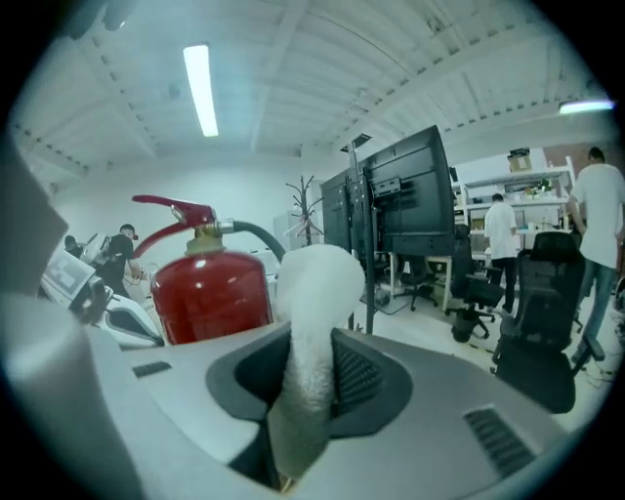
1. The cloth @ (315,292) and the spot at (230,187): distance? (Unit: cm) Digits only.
259.8
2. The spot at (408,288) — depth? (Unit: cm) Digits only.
206.8
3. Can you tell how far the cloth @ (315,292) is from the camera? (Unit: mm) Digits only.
97
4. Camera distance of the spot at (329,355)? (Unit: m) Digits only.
0.087
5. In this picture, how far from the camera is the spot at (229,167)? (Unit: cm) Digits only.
207.2
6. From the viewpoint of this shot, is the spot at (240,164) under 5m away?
yep
